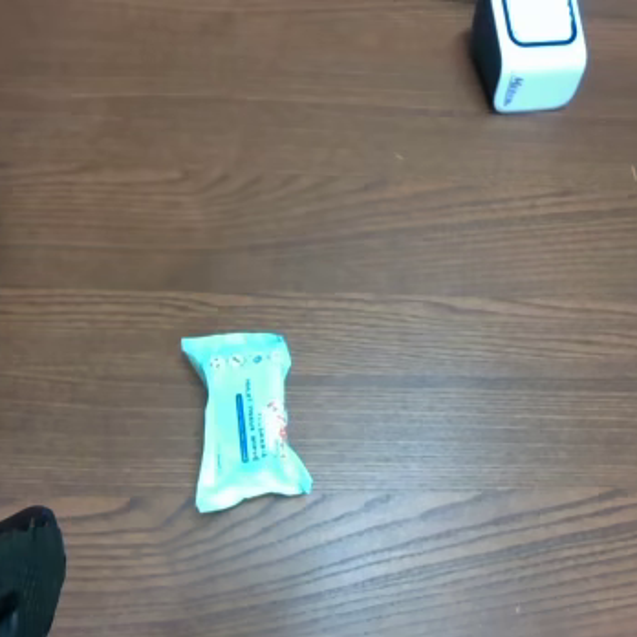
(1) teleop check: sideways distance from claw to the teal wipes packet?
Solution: left: 3.0 inches
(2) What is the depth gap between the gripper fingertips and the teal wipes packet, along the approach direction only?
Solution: 9.7 inches
